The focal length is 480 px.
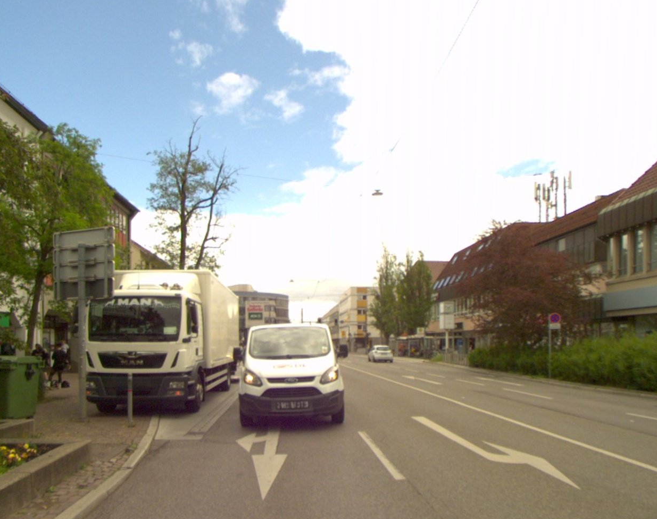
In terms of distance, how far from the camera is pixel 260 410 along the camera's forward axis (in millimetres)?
7880

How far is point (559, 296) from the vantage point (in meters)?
22.1

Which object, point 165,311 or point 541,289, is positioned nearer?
point 165,311

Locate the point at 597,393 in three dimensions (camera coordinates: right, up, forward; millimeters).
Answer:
(8813, -4523, 16339)

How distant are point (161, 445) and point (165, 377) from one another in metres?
2.12

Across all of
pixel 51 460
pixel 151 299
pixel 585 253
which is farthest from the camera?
pixel 585 253

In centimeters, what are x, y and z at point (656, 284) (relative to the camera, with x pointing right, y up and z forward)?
(1446, -132, 2307)

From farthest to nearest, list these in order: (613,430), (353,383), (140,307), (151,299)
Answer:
(353,383), (140,307), (151,299), (613,430)

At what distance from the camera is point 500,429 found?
28.4ft

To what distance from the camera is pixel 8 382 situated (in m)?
7.21

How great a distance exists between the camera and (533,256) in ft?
87.0

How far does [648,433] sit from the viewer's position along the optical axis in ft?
28.0

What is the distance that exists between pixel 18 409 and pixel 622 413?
12563 mm

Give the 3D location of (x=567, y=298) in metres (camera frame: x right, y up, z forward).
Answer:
(10.19, -1.85, 21.94)

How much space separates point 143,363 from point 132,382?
0.66 meters

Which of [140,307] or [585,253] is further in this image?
[585,253]

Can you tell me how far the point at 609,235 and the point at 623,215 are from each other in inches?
46.8

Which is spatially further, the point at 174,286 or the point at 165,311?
the point at 174,286

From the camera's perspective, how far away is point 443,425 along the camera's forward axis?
9118 millimetres

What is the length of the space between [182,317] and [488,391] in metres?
10.8

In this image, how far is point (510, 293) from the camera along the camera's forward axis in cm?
2462

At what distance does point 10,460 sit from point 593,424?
9890 mm

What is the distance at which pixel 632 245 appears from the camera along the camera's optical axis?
24904 millimetres
